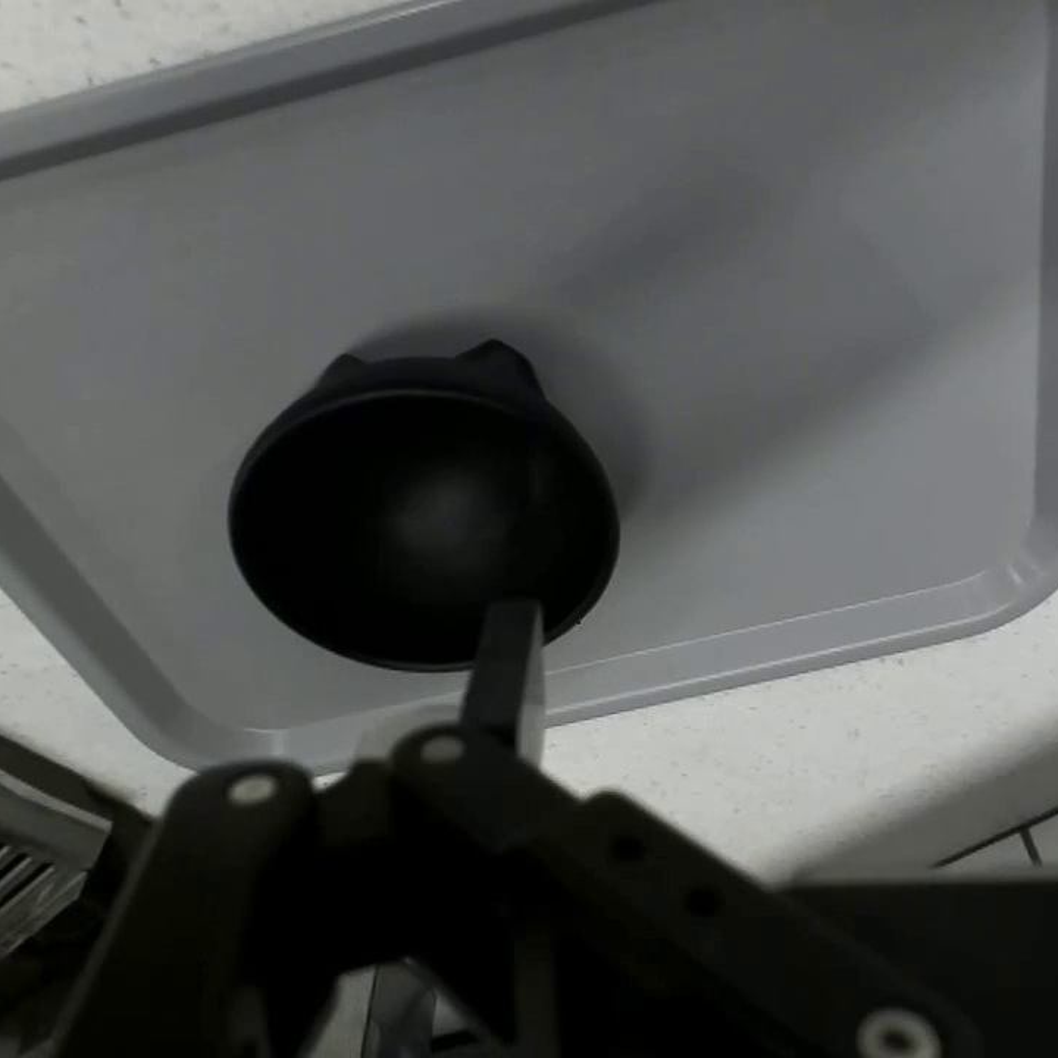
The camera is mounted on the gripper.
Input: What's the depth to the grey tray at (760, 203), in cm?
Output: 34.4 centimeters
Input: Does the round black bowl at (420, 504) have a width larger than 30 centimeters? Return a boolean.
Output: false
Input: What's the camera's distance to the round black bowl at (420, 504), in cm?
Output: 35.9 centimeters
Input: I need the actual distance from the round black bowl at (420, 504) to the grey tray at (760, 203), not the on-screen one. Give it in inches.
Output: 5.8 inches
